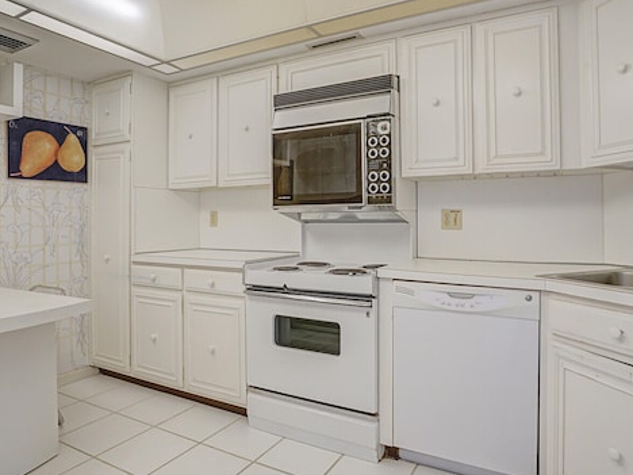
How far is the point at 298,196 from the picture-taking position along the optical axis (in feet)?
7.97

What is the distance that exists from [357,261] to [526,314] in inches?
44.9

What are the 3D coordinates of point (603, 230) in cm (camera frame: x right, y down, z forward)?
(148, -4, 199)

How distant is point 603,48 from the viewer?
1693 mm

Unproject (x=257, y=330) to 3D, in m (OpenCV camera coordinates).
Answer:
(-0.33, 0.53, 2.32)

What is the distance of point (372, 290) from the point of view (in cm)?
197

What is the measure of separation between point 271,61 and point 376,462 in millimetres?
2440

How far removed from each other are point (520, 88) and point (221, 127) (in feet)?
6.41

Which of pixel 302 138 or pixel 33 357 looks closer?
pixel 33 357

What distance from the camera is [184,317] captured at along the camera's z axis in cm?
269

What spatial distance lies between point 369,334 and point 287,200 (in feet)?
3.15

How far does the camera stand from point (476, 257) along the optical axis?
2298mm

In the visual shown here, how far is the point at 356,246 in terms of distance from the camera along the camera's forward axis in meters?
2.59

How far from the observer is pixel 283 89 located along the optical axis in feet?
8.67

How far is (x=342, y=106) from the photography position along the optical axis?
2267mm

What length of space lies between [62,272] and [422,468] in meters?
2.75

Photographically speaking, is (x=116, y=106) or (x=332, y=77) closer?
(x=332, y=77)

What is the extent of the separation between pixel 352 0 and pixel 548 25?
962mm

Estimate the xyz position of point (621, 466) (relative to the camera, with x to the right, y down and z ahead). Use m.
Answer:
(1.04, 0.78, 1.31)

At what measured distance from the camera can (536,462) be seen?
1.61m

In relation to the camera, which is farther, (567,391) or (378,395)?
(378,395)

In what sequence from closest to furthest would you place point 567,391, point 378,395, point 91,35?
point 567,391
point 378,395
point 91,35

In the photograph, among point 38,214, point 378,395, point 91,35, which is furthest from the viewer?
point 38,214
